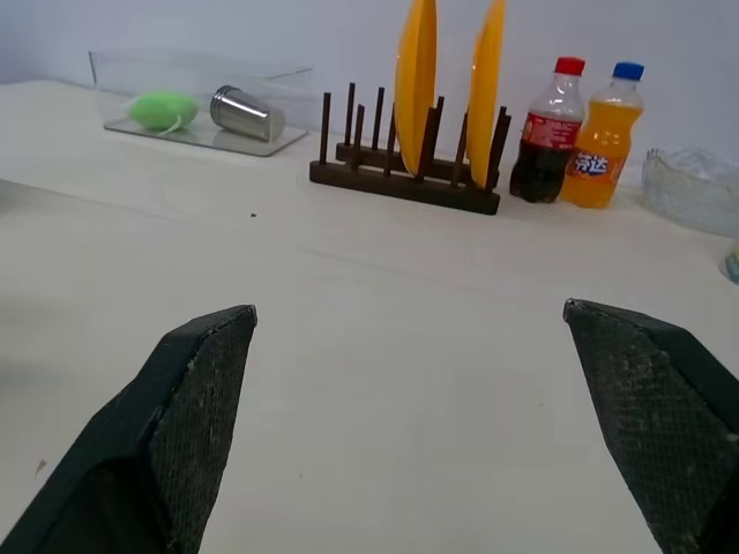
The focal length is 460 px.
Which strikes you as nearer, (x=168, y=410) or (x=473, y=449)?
(x=168, y=410)

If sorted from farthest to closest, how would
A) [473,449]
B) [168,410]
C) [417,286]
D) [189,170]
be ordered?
[189,170]
[417,286]
[473,449]
[168,410]

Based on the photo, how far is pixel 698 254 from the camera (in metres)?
0.454

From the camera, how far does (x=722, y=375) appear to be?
0.216 ft

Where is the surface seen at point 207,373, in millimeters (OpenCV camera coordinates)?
(-26, 16, 75)

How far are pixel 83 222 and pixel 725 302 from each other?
1.737ft

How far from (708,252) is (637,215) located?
0.301ft

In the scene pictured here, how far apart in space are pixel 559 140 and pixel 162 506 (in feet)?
1.748

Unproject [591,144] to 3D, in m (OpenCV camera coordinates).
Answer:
(0.264, -0.150, 0.516)

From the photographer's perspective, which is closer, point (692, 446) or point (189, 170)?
point (692, 446)

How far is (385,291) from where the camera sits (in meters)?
0.322

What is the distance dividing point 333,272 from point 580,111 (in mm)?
352

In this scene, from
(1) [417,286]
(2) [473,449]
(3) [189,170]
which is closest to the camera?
(2) [473,449]

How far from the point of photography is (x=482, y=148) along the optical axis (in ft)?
1.437

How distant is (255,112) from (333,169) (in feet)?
0.589

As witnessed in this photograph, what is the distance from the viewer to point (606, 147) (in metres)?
0.512

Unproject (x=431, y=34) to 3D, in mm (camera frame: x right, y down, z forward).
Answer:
(69, -243, 451)

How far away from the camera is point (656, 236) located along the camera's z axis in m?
0.486

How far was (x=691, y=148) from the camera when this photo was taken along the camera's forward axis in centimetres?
59.2

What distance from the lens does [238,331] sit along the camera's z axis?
0.306 ft

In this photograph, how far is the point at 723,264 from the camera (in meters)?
0.435

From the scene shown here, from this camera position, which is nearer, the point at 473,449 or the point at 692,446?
the point at 692,446

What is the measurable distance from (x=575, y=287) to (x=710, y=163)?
40.4cm
